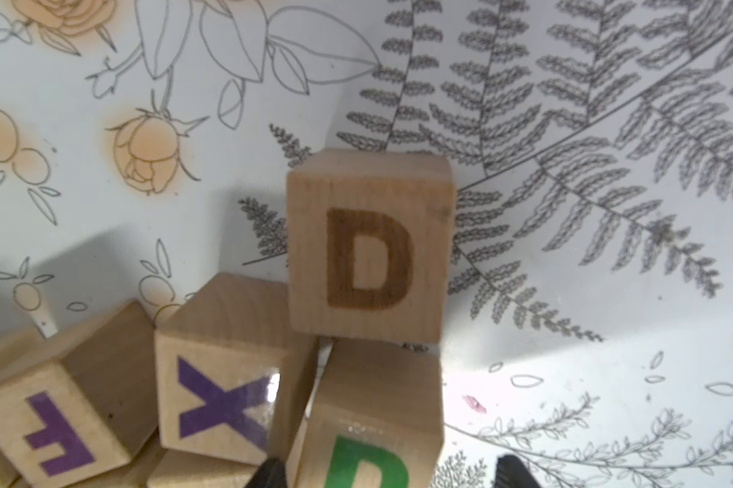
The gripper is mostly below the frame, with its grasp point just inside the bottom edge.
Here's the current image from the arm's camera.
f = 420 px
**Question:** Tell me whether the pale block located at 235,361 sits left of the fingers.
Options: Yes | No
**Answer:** Yes

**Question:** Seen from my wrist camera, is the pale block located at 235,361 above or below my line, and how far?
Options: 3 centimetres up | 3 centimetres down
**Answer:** 3 centimetres up

